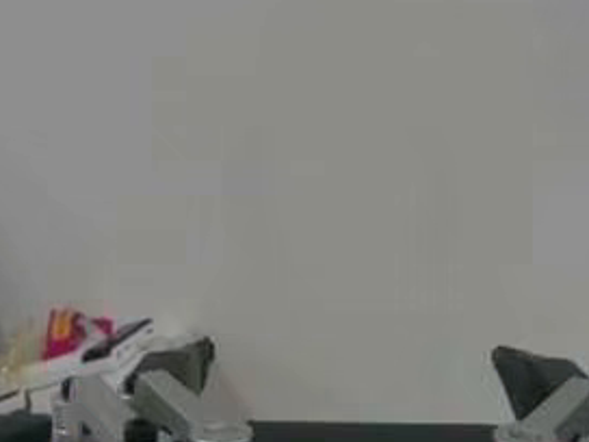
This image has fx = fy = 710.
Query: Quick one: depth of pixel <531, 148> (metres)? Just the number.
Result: 0.646
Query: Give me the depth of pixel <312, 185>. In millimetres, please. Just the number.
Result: 701
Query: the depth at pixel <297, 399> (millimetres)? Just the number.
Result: 746
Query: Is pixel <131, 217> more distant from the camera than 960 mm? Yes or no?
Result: No
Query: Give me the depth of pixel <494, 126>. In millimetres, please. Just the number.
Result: 650
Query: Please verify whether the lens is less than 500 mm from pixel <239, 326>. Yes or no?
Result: No
